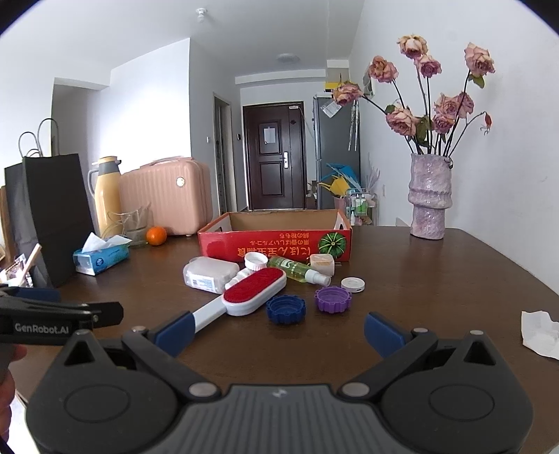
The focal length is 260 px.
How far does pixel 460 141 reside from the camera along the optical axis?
69.7 centimetres

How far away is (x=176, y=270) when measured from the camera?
1.759 ft

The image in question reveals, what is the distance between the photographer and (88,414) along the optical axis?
3.7cm

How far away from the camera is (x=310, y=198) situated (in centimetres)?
445.7

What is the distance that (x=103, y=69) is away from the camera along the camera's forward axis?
2.29 m

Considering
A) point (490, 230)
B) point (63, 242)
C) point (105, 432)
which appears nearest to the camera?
point (105, 432)

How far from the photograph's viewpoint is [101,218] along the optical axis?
77.5cm

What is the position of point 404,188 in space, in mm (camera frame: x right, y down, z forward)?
(761, -394, 1440)

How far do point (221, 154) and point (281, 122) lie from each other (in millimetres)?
1433

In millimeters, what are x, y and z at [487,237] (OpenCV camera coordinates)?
(628, -45, 608)

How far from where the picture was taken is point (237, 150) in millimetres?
4397

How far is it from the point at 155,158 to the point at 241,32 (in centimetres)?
191.3

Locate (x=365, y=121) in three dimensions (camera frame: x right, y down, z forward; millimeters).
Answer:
(897, -1387, 2393)

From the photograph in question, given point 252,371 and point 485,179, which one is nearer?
point 252,371

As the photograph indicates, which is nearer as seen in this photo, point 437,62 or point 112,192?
point 437,62

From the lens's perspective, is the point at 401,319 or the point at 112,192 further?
the point at 112,192

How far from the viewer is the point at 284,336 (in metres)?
0.32

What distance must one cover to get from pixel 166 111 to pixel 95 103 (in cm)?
142.0

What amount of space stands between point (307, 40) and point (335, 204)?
229.7cm

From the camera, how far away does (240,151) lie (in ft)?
14.95

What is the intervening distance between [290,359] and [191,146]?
302.4cm

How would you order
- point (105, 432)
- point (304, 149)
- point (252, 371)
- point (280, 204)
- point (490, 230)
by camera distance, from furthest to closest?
point (280, 204) > point (304, 149) > point (490, 230) > point (252, 371) > point (105, 432)

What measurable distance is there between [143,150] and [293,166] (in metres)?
2.81
